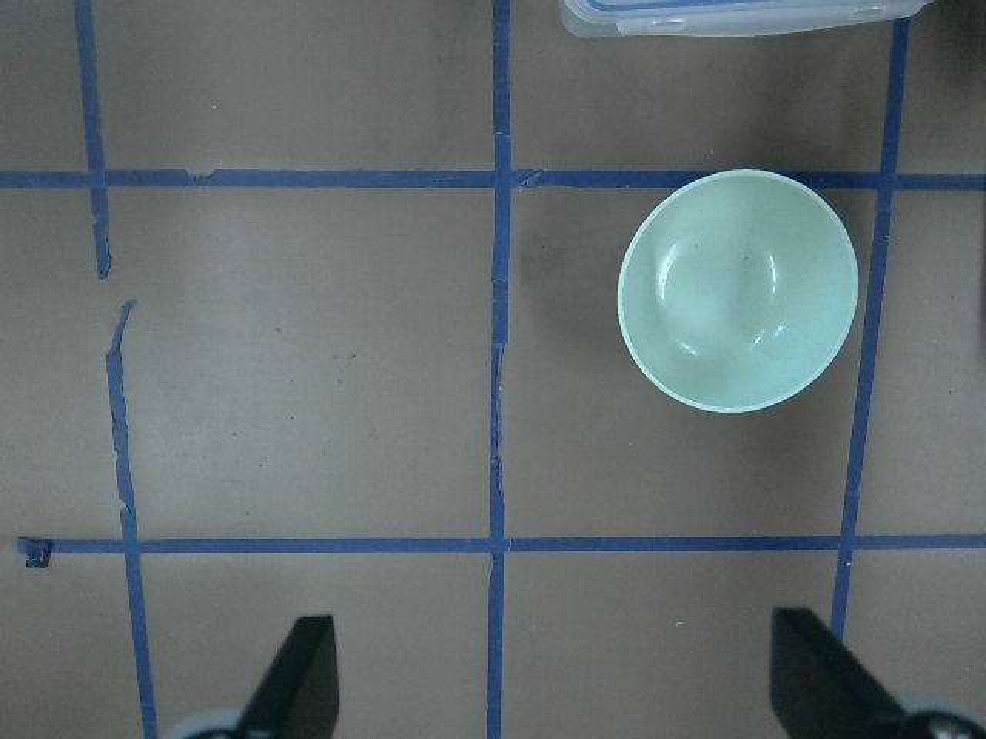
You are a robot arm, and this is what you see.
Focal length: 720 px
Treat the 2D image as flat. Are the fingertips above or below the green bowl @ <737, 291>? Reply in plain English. In the 2D image, the fingertips are below the green bowl @ <737, 291>.
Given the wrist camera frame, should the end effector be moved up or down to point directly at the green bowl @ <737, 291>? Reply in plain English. It's up.
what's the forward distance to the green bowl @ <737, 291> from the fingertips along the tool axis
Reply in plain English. Approximately 304 millimeters.
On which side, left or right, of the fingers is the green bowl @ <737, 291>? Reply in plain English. Right, that's it.
